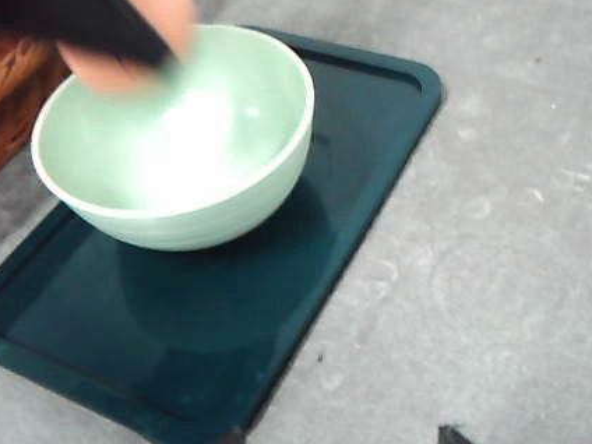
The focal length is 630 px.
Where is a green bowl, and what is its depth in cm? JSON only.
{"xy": [182, 165], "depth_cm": 34.4}
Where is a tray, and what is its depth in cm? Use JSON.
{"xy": [173, 344], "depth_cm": 29.6}
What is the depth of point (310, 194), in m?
0.342
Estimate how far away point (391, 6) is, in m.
0.438
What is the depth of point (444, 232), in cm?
32.4
